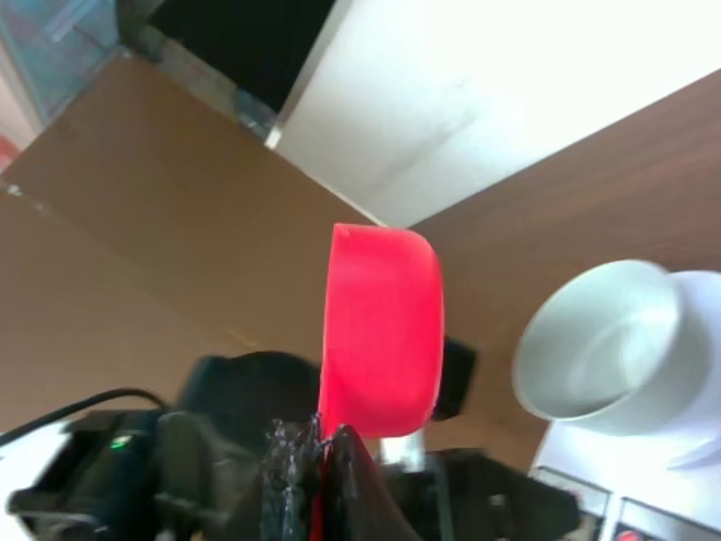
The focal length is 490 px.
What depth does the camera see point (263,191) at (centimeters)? About 111 cm.
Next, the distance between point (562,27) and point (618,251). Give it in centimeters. About 27 cm.
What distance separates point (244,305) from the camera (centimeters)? About 104 cm.
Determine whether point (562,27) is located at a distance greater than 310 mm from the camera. Yes.
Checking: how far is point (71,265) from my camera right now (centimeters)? About 94 cm.
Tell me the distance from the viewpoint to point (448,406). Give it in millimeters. About 276 mm.
